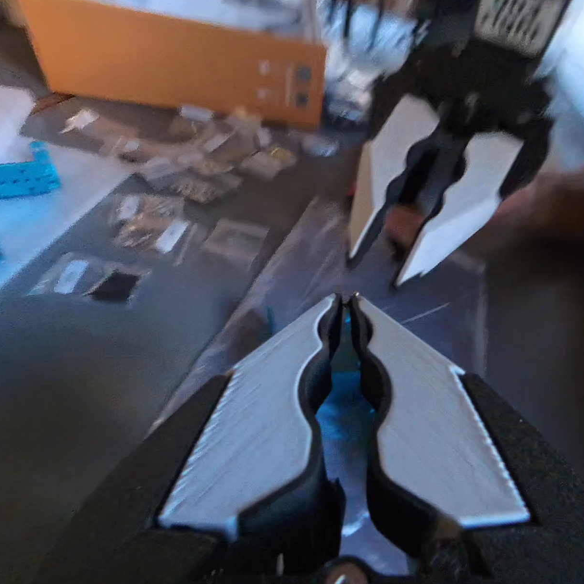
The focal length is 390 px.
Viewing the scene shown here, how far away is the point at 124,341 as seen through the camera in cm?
24.5

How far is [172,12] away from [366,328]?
22.04 inches

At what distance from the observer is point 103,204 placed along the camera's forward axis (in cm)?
34.3

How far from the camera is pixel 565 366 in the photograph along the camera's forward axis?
25.5cm

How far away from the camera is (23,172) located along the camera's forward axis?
0.323m

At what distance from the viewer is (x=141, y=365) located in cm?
23.4

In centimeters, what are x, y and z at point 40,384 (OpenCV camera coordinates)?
(-12.7, 5.2, 22.1)

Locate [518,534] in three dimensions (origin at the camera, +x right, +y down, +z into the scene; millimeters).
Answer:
(36, 39, 52)

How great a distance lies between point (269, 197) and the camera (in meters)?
0.378

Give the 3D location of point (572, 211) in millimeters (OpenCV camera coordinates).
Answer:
(280, -77, 354)

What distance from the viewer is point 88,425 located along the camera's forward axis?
0.205 metres

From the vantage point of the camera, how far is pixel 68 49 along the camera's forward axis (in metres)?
0.457

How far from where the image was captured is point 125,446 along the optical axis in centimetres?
19.8

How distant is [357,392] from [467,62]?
0.196 meters
